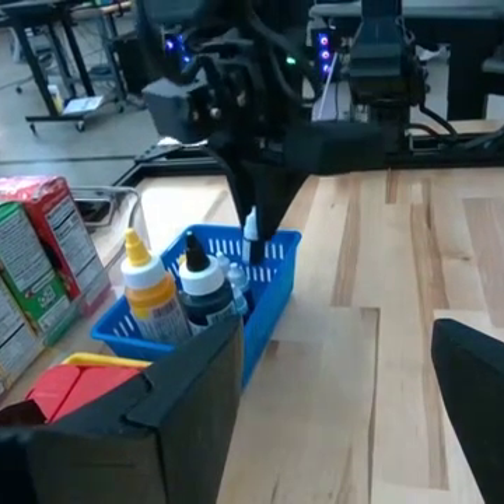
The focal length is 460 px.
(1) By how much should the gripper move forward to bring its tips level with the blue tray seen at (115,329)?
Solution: It's 0.195 m.
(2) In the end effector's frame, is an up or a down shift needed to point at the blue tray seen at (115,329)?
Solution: In the end effector's frame, the vertical direction toward the blue tray seen at (115,329) is down.
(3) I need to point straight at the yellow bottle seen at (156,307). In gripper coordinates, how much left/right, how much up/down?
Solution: Move the gripper 0.108 m left and 0.084 m down.
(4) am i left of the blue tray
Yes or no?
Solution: No
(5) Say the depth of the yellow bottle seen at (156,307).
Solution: The depth is 0.312 m.
